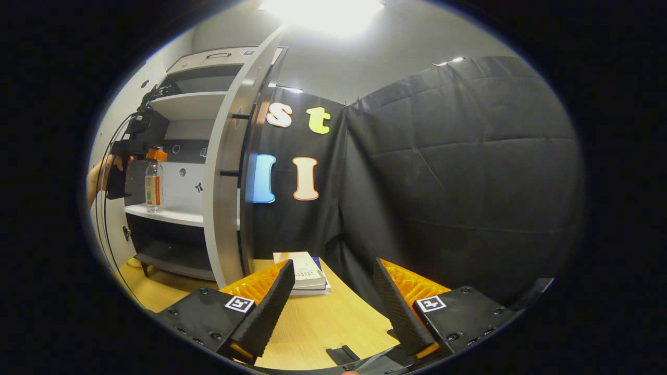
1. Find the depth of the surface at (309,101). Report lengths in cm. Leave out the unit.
110.4
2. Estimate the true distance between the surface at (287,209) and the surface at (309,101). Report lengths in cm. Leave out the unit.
93.2
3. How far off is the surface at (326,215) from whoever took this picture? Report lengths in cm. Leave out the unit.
111.3
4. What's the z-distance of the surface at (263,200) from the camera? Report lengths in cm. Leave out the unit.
79.1
